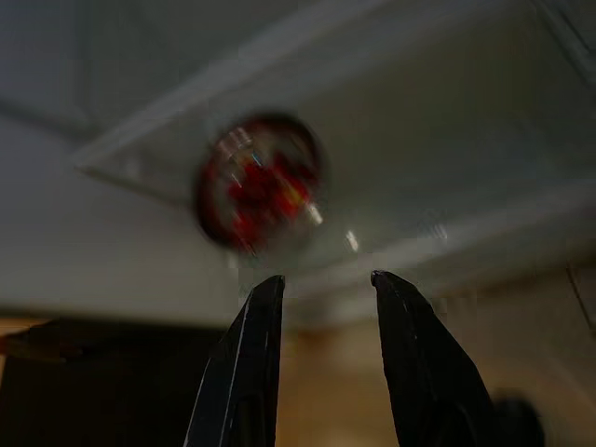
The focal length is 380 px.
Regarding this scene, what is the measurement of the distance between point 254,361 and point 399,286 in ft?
0.137

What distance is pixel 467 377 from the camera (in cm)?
7.0

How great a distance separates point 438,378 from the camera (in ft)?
0.227

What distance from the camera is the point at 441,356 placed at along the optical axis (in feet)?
0.242

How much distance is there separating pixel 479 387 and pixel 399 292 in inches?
1.13

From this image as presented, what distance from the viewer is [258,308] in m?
0.089

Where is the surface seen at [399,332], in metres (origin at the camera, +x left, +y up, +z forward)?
(-0.023, -0.026, 0.087)

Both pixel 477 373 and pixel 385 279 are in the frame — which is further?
pixel 385 279

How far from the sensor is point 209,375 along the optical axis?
7.2cm

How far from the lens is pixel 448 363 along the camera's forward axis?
0.072m

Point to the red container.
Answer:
(258,182)

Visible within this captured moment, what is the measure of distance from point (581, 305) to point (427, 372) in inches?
24.74

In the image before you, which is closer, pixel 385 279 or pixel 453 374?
pixel 453 374

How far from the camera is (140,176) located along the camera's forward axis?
1.364 ft

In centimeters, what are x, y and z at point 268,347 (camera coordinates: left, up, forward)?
(0.6, -2.7, 7.8)

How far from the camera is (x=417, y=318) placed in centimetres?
8.3
